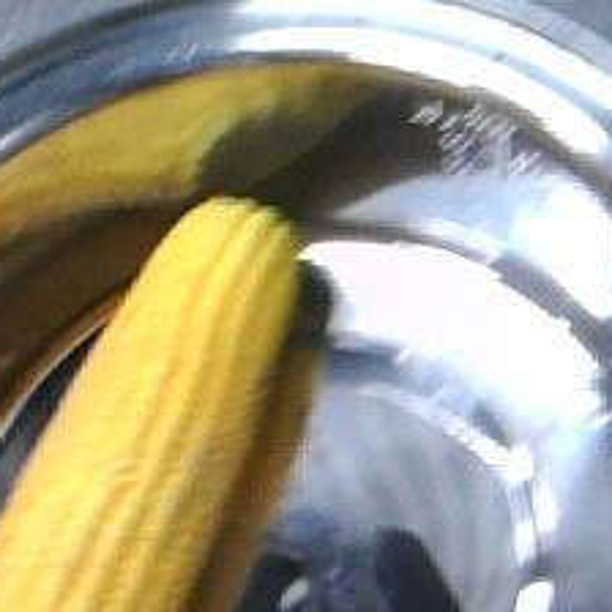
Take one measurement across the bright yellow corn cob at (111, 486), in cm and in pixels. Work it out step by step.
Actual size ≈ 5.0 cm
Edges: (36, 449), (219, 541)
Apparent size = √((219 − 36)² + (541 − 449)²) = 205 px
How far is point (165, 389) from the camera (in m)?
0.33
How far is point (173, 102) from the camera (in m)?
0.35
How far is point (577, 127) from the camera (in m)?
0.30
